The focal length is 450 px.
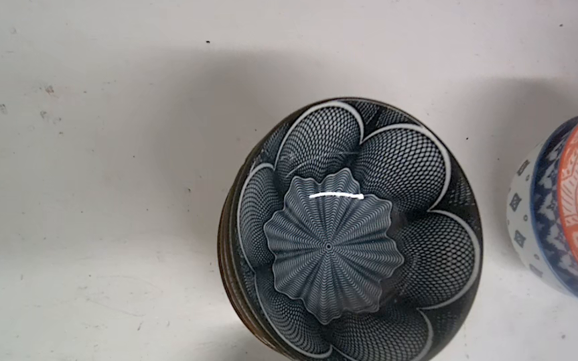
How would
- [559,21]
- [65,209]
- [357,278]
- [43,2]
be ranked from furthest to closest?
[559,21] → [43,2] → [65,209] → [357,278]

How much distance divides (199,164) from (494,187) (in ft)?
0.719

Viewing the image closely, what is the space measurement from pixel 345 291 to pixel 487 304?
0.154 m

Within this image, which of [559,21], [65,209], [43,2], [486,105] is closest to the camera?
[65,209]

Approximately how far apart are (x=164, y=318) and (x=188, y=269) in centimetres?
3.1

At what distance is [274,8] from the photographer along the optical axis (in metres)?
0.323

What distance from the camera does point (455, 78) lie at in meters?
0.355

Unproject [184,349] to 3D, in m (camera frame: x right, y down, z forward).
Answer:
(-0.064, 0.097, 0.260)

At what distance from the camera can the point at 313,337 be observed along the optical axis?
19.2 centimetres

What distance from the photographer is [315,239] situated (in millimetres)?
232

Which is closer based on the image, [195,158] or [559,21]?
[195,158]

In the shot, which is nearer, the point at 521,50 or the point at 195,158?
the point at 195,158

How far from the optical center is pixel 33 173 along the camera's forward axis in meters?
0.258

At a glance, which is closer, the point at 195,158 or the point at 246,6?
the point at 195,158

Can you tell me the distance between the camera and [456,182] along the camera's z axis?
0.213 meters

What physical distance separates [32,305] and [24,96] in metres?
0.114

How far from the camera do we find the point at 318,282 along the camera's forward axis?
0.741 feet

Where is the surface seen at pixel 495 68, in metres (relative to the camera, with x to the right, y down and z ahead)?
(0.158, -0.077, 0.368)

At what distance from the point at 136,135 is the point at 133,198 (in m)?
0.037

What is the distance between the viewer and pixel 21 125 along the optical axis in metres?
0.262

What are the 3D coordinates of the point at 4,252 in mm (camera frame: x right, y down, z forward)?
(-161, 39, 245)

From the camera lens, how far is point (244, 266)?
0.177 metres

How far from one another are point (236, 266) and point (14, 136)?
17.1cm
